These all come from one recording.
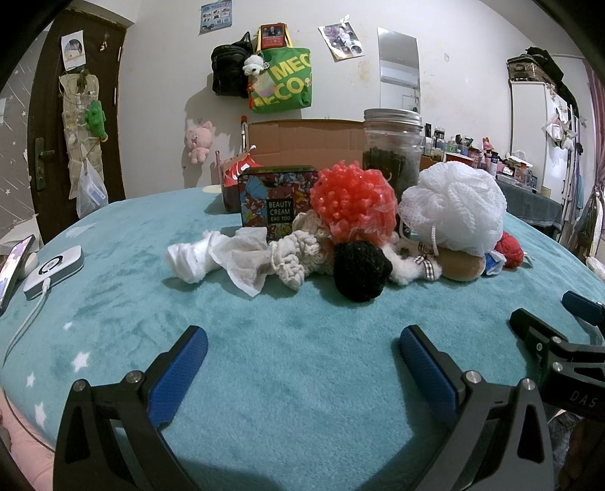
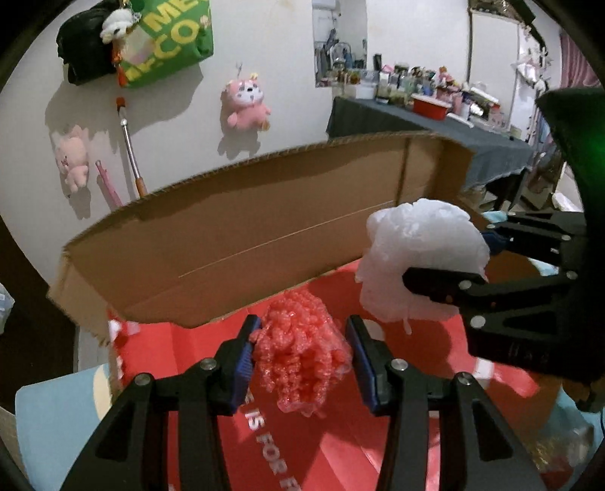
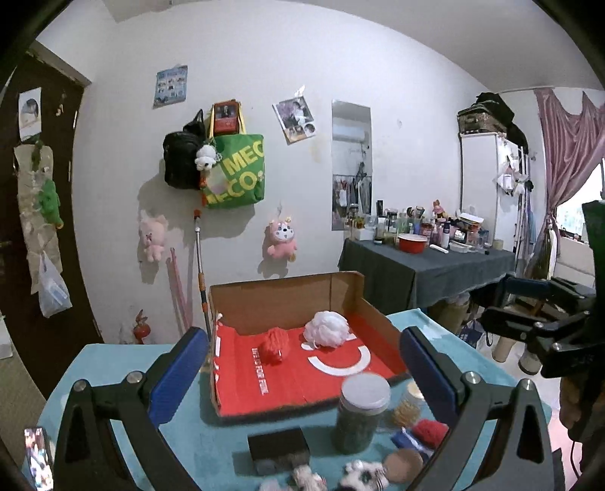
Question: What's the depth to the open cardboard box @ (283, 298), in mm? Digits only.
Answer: 531

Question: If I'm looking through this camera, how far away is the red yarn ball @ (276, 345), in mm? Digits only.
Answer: 428

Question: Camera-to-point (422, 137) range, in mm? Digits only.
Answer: 1452

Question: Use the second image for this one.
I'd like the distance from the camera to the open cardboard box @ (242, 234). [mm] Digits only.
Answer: 161

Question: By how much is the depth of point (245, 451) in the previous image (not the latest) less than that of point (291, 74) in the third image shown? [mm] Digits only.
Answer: 963

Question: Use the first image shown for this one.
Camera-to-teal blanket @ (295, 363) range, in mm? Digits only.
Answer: 97

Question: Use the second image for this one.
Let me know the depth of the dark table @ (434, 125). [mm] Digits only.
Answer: 597

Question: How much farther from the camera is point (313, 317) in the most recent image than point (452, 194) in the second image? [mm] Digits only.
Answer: 358

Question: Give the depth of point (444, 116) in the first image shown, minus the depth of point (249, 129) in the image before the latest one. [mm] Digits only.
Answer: 277

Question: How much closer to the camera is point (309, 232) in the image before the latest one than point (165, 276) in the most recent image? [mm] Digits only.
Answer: 1040

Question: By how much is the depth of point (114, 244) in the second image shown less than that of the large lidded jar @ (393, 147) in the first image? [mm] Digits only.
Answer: 56

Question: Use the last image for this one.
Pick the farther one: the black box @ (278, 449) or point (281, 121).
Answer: point (281, 121)

